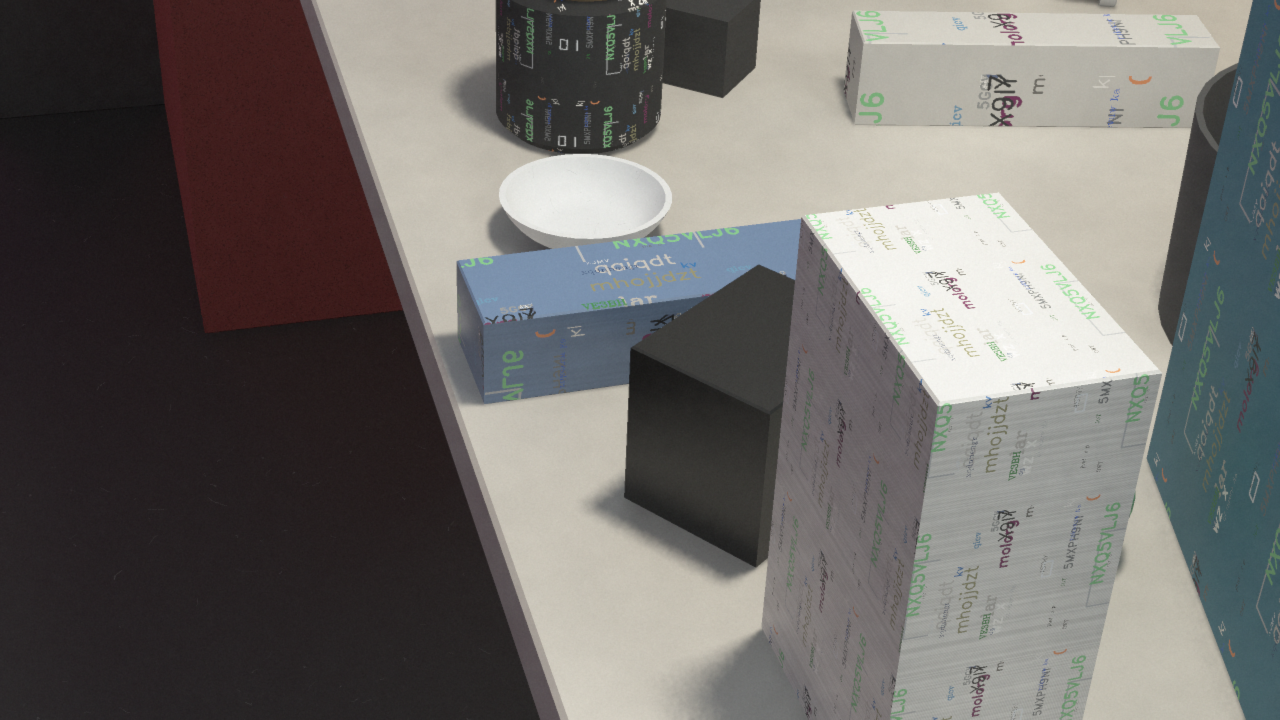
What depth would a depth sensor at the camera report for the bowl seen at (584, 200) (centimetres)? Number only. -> 89.0
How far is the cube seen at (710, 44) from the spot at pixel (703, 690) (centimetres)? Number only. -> 44.3
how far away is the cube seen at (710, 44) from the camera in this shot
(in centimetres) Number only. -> 98.1
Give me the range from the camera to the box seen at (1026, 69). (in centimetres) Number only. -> 96.1
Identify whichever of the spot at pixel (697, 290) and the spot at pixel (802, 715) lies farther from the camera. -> spot at pixel (697, 290)
